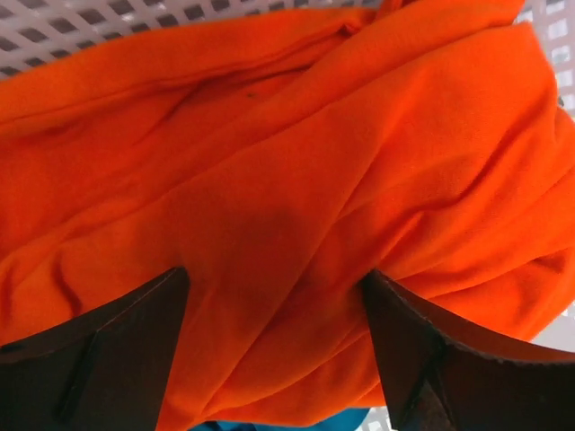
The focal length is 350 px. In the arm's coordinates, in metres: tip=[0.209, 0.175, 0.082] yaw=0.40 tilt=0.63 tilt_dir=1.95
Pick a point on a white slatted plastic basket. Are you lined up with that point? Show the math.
White slatted plastic basket: pixel (42, 31)
Where the gripper would land, going straight down: (273, 276)
Gap right in the picture ≈ -0.075 m
Gap up in the picture ≈ 0.092 m
Picture right, in the arm's axes = (cos(yaw), sin(yaw)) = (cos(0.40), sin(0.40)) = (0.921, 0.389)
Picture up, in the arm's axes = (-sin(yaw), cos(yaw)) = (-0.389, 0.921)
Move = gap right × picture right + gap up × picture up = -0.075 × (0.921, 0.389) + 0.092 × (-0.389, 0.921) = (-0.105, 0.056) m
Target = tip + move = (0.209, 0.175) + (-0.105, 0.056) = (0.104, 0.231) m
Distance to move = √((-0.105)² + 0.056²) = 0.119 m
Lined up (within 0.02 m)? 0.119 ≥ 0.02, so no
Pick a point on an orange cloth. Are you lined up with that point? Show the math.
Orange cloth: pixel (286, 153)
Where the gripper would land, going straight down: (273, 276)
Gap right in the picture ≈ 0.005 m
Gap up in the picture ≈ 0.051 m
Picture right, in the arm's axes = (cos(yaw), sin(yaw)) = (cos(0.40), sin(0.40)) = (0.921, 0.389)
Picture up, in the arm's axes = (-sin(yaw), cos(yaw)) = (-0.389, 0.921)
Move = gap right × picture right + gap up × picture up = 0.005 × (0.921, 0.389) + 0.051 × (-0.389, 0.921) = (-0.015, 0.049) m
Target = tip + move = (0.209, 0.175) + (-0.015, 0.049) = (0.194, 0.224) m
Distance to move = √((-0.015)² + 0.049²) = 0.051 m
Lined up (within 0.02 m)? 0.051 ≥ 0.02, so no
